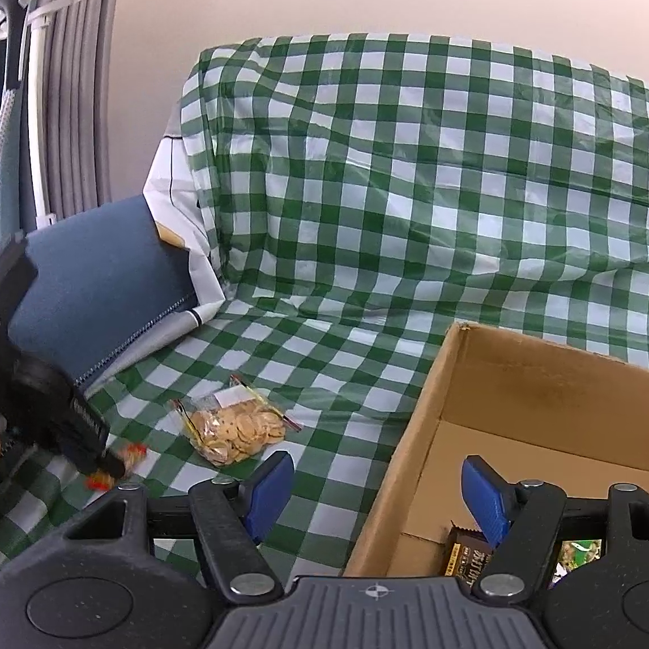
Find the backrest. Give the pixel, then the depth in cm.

495,181, 51.7 centimeters

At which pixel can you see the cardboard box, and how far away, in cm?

580,396, 32.6 centimeters

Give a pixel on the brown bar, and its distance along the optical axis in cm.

467,555, 24.3 centimeters

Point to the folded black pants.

not visible

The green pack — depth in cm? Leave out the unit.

22.6

